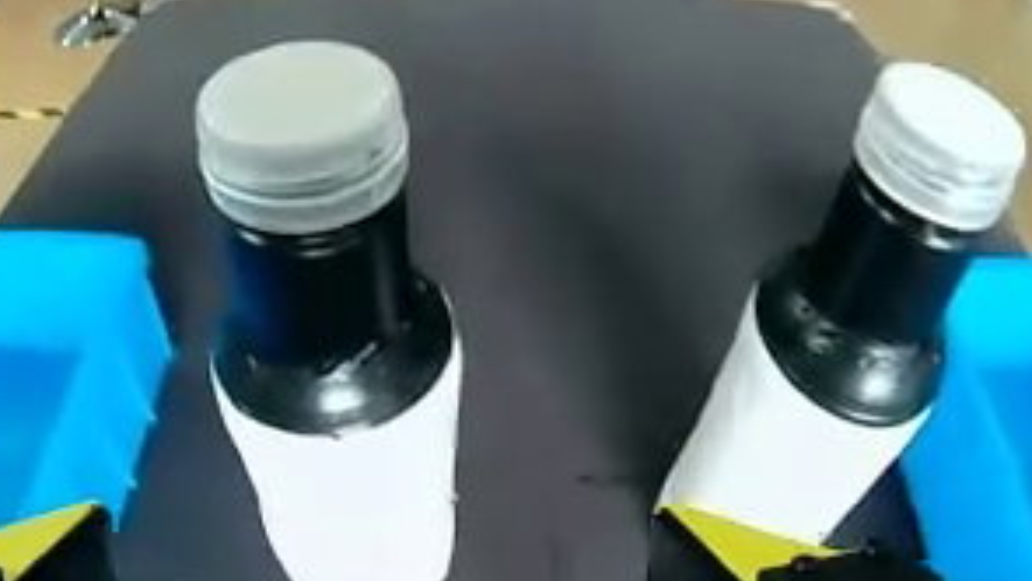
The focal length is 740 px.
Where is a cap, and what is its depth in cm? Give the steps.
Position in the image: (302, 124)
Endpoints: (197, 138), (407, 138)
Apparent size = 407 - 197 = 210 px
Physical size: about 3.8 cm
Distance = focal length * physical size / apparent size = 740 * 3.8 / 210 = 13.4 cm
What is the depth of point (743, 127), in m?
0.472
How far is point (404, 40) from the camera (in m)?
0.565
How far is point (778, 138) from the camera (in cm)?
46.2
